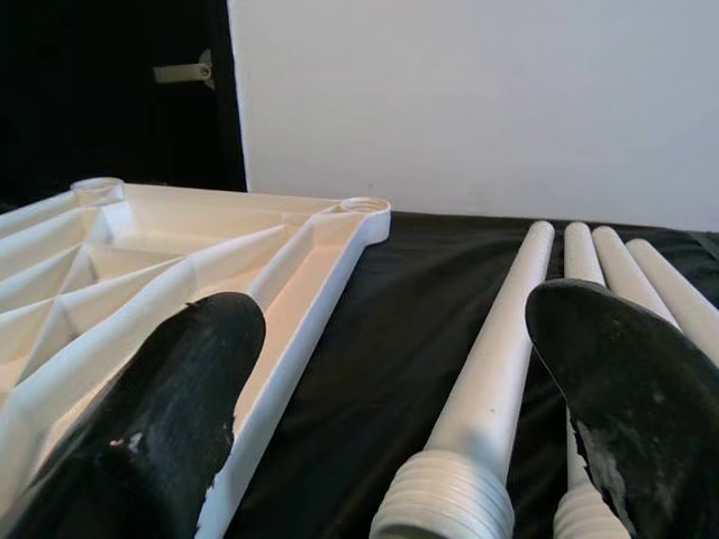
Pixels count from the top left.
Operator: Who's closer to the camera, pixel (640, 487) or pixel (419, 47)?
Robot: Pixel (640, 487).
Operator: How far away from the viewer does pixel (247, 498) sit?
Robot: 0.190m.
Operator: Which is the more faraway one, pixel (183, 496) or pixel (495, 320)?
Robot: Pixel (495, 320).
